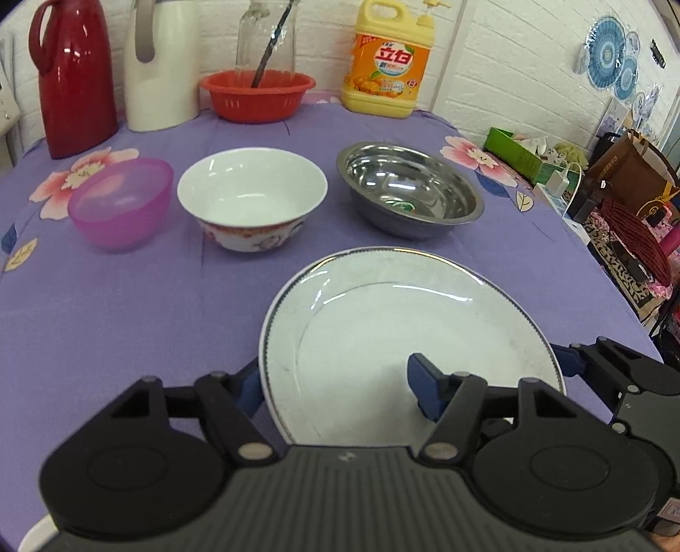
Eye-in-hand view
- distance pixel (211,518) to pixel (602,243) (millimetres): 870
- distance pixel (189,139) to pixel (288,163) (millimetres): 213
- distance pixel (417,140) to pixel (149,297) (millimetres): 457
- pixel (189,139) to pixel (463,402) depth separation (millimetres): 277
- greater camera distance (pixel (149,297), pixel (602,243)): pixel (602,243)
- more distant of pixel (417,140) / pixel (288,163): pixel (417,140)
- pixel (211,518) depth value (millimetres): 38
